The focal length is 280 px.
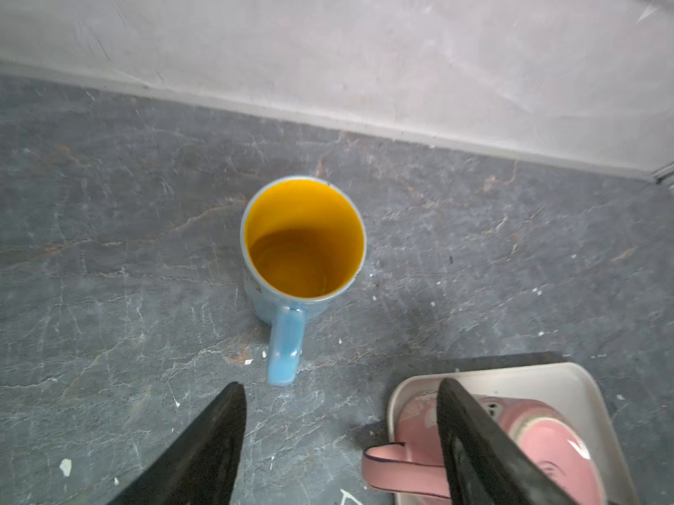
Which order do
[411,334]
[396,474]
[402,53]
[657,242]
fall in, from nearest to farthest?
1. [396,474]
2. [411,334]
3. [402,53]
4. [657,242]

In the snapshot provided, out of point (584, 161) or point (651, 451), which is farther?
point (584, 161)

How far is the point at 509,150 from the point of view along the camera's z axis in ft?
1.563

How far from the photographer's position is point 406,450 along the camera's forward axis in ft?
0.770

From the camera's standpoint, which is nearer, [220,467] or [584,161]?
[220,467]

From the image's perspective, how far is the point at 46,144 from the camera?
0.904 feet

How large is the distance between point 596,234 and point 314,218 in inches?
19.62

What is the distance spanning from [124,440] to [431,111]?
18.89 inches

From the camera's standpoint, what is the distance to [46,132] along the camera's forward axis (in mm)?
280

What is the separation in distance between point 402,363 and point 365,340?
1.79 inches

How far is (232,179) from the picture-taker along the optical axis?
0.314 meters

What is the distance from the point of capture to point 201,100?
13.47 inches

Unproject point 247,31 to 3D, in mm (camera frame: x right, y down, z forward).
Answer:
(-96, -223, 296)

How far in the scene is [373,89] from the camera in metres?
0.369

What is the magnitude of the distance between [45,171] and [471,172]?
1.660 feet

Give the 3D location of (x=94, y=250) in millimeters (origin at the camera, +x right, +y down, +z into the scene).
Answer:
(-215, -2, 256)

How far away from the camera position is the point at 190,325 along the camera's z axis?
0.839ft

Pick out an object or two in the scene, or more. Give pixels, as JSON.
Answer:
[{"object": "blue butterfly mug", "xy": [304, 244]}]
